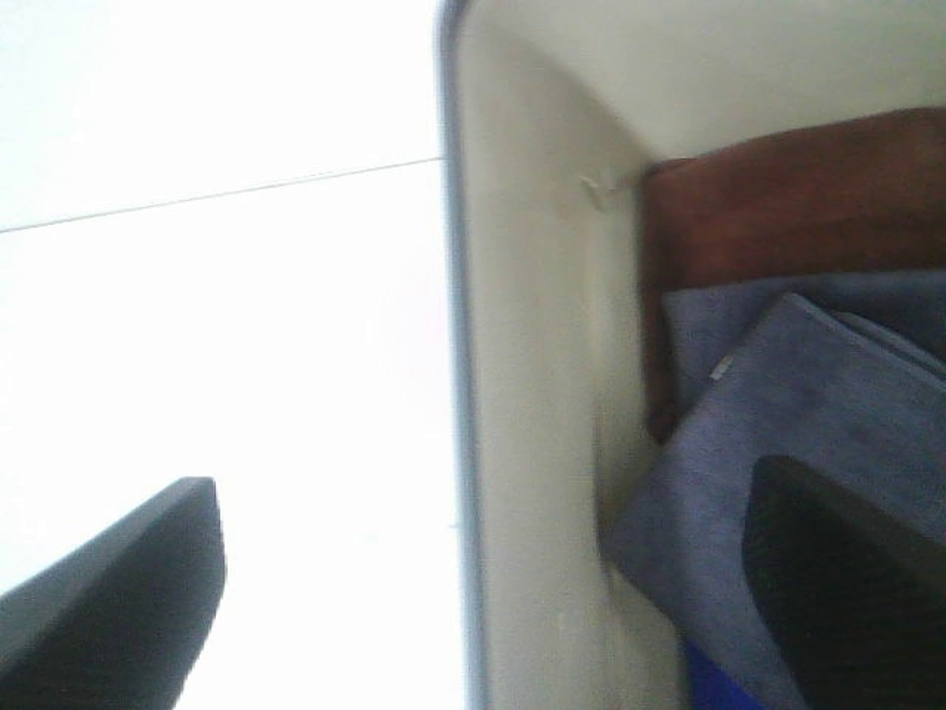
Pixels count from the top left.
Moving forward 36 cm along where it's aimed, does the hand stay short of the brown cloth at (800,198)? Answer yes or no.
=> no
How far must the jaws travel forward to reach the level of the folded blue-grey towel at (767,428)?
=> 19.2 cm
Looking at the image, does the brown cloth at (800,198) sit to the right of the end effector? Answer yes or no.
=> yes
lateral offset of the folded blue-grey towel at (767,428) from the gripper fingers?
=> right: 13.6 cm
